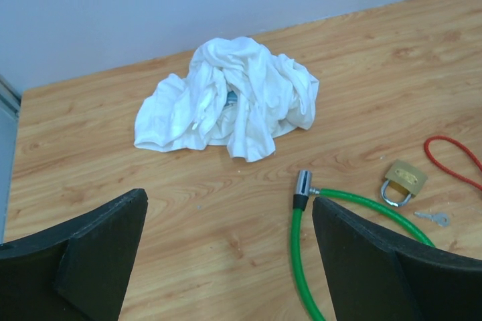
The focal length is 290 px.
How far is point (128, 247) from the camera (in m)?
0.12
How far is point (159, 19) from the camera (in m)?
0.53
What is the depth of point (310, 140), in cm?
46.8
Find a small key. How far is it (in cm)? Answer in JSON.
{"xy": [438, 217], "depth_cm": 39.1}
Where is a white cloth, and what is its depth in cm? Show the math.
Location: (186, 120)
Endpoints: (222, 145), (234, 38)
Span in pixels = sqrt((234 - 222)**2 + (145 - 38)**2) = 108 px
Real span ~ 18.0 cm
Depth = focal length * real span / span in pixels = 290 * 18.0 / 108 = 48.3 cm
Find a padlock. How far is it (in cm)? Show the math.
Location: (405, 175)
Endpoints: (390, 204), (412, 166)
Span in pixels = sqrt((412 - 390)**2 + (204 - 166)**2) = 44 px
Real span ~ 6.5 cm
Depth = focal length * real span / span in pixels = 290 * 6.5 / 44 = 42.8 cm
